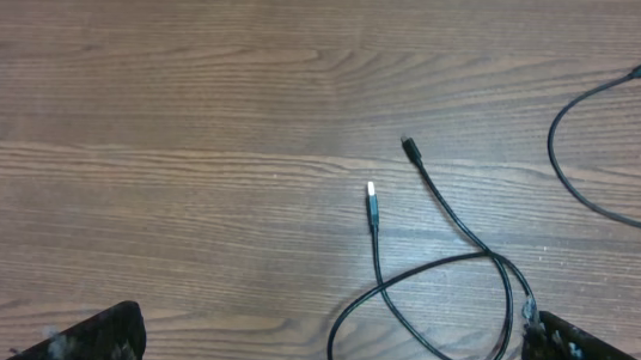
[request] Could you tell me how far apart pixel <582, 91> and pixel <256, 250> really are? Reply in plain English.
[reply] 375 mm or so.
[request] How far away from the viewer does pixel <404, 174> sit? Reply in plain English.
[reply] 390 mm or so.
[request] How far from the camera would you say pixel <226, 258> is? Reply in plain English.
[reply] Maybe 386 mm.
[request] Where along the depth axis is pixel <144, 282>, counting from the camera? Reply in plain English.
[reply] The depth is 389 mm.
